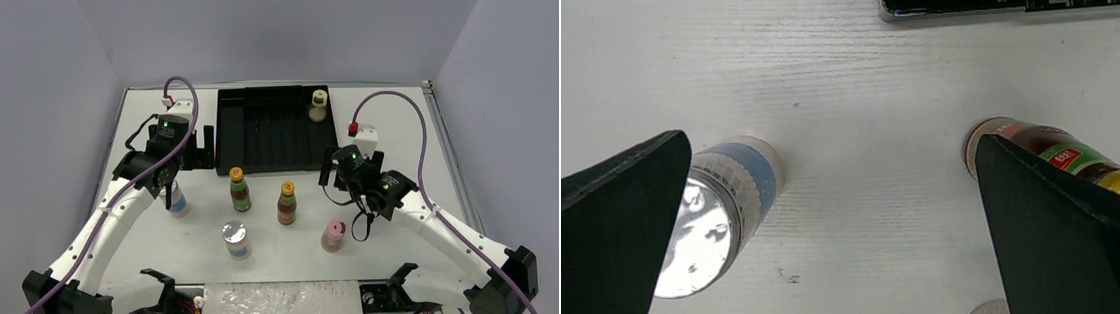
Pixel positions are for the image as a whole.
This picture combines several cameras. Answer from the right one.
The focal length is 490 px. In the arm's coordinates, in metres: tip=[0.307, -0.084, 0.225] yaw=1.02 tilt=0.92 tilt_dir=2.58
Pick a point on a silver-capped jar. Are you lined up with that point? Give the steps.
Silver-capped jar: at (713, 216)
Going straight down, the gripper lands at: (838, 121)
Gap right in the image ≈ -0.054 m
Gap up in the image ≈ -0.038 m
Image right, in the arm's axes = (cos(yaw), sin(yaw)) = (cos(1.02), sin(1.02)) = (0.523, 0.852)
Image up, in the arm's axes = (-sin(yaw), cos(yaw)) = (-0.852, 0.523)
Move = gap right · image right + gap up · image up = -0.054 · (0.523, 0.852) + (-0.038) · (-0.852, 0.523) = (0.004, -0.066) m
New position = tip + move = (0.307, -0.084) + (0.004, -0.066) = (0.311, -0.150) m
Distance to move = √(0.004² + (-0.066)²) = 0.066 m
Lined up (within 0.02 m)? 0.066 ≥ 0.02, so no
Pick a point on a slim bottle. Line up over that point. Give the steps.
Slim bottle: at (1067, 155)
Going straight down, the gripper lands at: (838, 121)
Gap right in the image ≈ 0.104 m
Gap up in the image ≈ -0.010 m
Image right, in the arm's axes = (cos(yaw), sin(yaw)) = (cos(1.02), sin(1.02)) = (0.523, 0.852)
Image up, in the arm's axes = (-sin(yaw), cos(yaw)) = (-0.852, 0.523)
Move = gap right · image right + gap up · image up = 0.104 · (0.523, 0.852) + (-0.010) · (-0.852, 0.523) = (0.063, 0.083) m
New position = tip + move = (0.307, -0.084) + (0.063, 0.083) = (0.370, -0.001) m
Distance to move = √(0.063² + 0.083²) = 0.104 m
Lined up before moving (within 0.02 m)? 0.104 ≥ 0.02, so no
